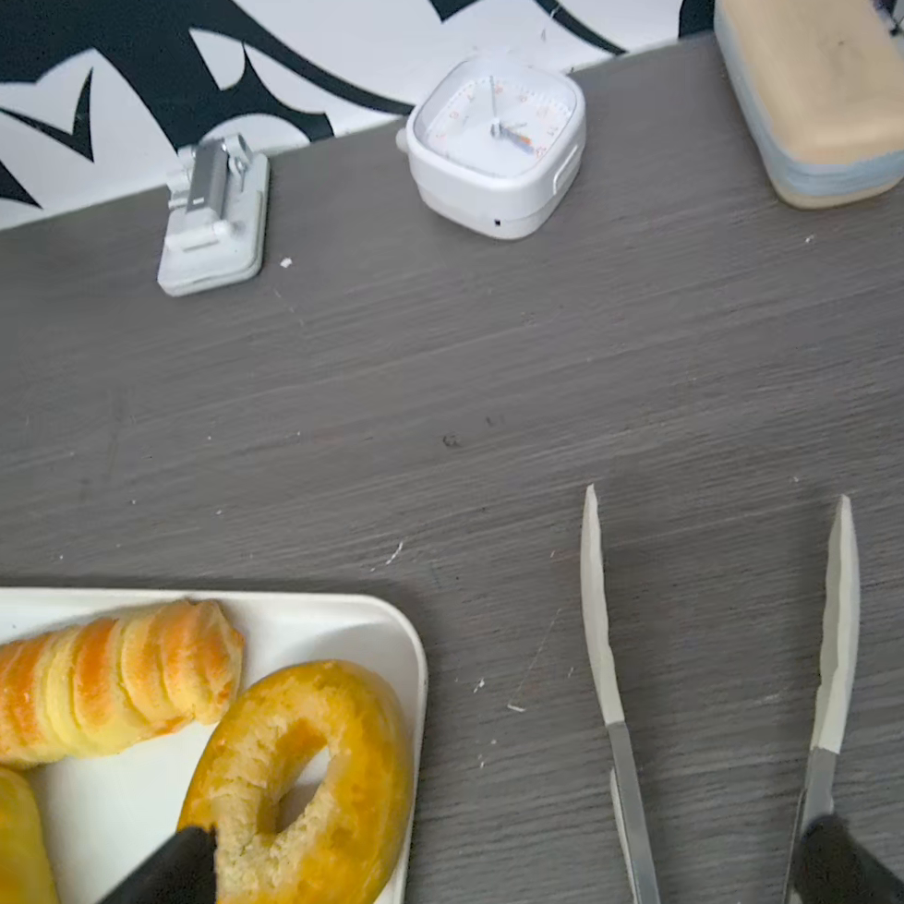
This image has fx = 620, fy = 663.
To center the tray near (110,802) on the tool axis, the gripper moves 168 mm left and 139 mm down.
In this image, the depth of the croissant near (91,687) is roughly 255 mm.
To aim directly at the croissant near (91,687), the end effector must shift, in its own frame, down.
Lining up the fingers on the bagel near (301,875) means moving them 67 mm left and 106 mm down.
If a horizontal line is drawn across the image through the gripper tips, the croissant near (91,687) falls above it.
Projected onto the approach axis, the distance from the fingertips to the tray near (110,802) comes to 123 mm.
